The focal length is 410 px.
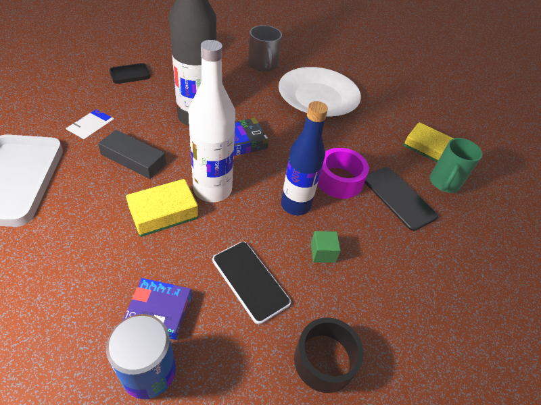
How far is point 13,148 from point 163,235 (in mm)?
375

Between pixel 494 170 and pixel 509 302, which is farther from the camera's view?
pixel 494 170

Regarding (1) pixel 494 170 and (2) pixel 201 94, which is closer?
(2) pixel 201 94

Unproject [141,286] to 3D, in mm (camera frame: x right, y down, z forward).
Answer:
(-197, 129, 633)

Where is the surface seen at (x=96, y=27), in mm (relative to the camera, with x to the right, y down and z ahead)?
(-486, -490, 1154)

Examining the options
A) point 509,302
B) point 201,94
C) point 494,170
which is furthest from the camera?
point 494,170

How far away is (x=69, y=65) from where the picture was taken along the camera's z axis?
1.025 meters

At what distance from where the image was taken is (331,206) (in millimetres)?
814

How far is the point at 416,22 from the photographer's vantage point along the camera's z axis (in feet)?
4.513

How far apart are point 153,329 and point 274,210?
0.351 meters

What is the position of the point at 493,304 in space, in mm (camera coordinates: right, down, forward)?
(381, 174, 707)

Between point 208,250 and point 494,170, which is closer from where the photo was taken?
point 208,250

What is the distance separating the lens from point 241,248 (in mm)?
719

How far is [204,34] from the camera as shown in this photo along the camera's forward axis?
768 mm

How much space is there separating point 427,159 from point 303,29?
0.604m

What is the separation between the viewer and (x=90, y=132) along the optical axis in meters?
0.878

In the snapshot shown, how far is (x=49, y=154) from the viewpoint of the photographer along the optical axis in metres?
0.823

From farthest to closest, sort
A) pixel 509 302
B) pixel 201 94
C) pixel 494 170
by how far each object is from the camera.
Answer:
1. pixel 494 170
2. pixel 509 302
3. pixel 201 94

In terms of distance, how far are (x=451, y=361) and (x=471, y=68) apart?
3.016 feet

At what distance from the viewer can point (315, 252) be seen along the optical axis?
0.708m

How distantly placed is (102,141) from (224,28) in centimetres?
59.5

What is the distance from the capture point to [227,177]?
0.758 m

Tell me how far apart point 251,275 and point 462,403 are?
36.3 cm
